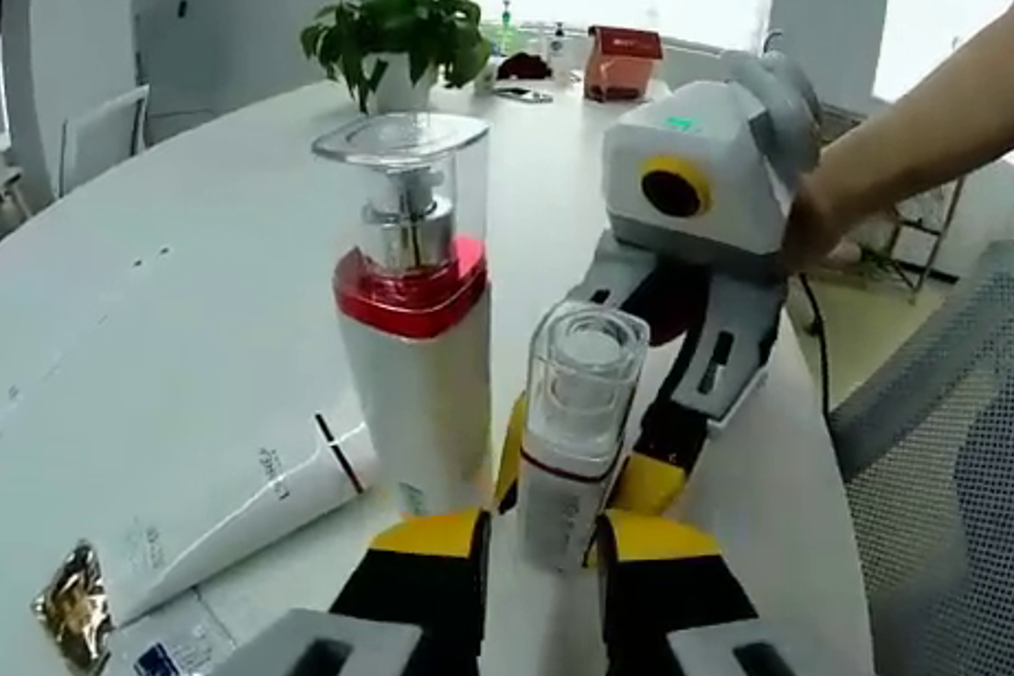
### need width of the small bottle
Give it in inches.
roughly 1.1 inches

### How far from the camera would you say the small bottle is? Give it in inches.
4.7 inches, roughly.

